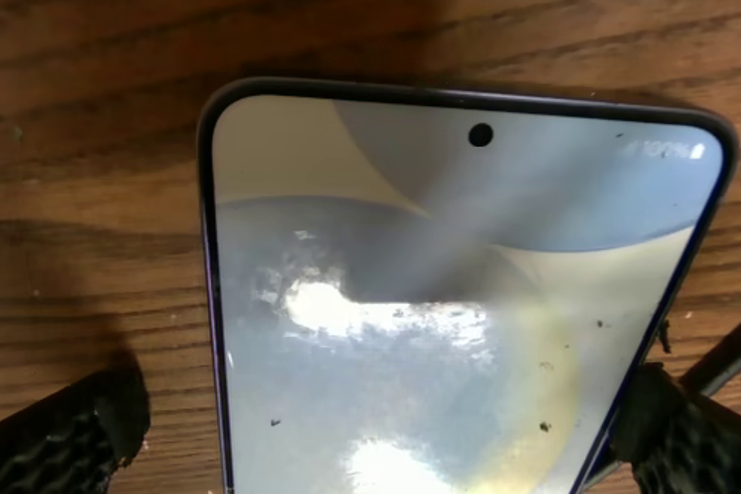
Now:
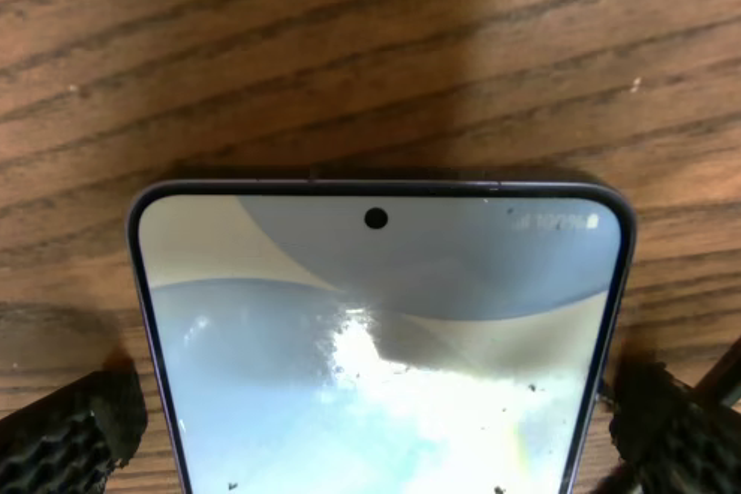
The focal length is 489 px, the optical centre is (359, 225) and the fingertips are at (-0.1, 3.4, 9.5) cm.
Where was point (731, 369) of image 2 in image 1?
out of view
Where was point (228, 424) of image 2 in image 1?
[278, 358]
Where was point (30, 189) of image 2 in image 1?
[71, 88]
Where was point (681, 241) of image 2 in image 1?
out of view
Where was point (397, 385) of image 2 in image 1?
[467, 318]
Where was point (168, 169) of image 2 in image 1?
[236, 74]
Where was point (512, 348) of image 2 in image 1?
[590, 282]
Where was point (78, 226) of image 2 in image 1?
[124, 135]
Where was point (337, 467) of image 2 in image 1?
[386, 407]
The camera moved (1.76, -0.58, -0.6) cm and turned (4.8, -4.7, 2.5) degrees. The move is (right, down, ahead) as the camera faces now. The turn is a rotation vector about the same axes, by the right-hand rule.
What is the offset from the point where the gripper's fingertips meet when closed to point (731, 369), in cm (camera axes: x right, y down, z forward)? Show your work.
Same point in image 1: out of view, so can't triangulate
Depth ≈ 9.2 cm
Right of the camera = (x − centre x) × depth / focal length = (731 − 359) × 9.2 / 489 = 7.0 cm
Down from the camera = (y − centre y) × depth / focal length = (369 − 225) × 9.2 / 489 = 2.7 cm
From the fingertips = (right, down, depth) − fingertips = (7.0, 2.7, 9.2) − (-0.1, 3.4, 9.5) = (7.1, -0.7, -0.3) cm
If I closed now, would that point be between the fingertips? no
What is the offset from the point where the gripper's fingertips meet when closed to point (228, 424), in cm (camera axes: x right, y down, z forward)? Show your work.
Same point in image 1: (278, 358)
Lens distortion: small
Corrected for the turn = (278, 358) rotated by (-4.8, 4.7, -2.5) degrees = (324, 404)
Shift in x = 324 − 228 = 96 px
Pixels from centre = 324 − 359 = -35 px
Depth = (focal length × move right − pixels from centre × move ahead) / shift = (489 × 1.76 − (-35) × (-0.6)) / 96 = (860.64 − 21) / 96 = 839.64 / 96 = 8.7 cm
Right of the camera = (x − centre x) × depth / focal length = (228 − 359) × 8.7 / 489 = -2.3 cm
Down from the camera = (y − centre y) × depth / focal length = (424 − 225) × 8.7 / 489 = 3.5 cm
From the fingertips = (right, down, depth) − fingertips = (-2.3, 3.5, 8.7) − (-0.1, 3.4, 9.5) = (-2.2, 0.1, -0.8) cm
If I closed now, would that point be between the fingertips? maybe
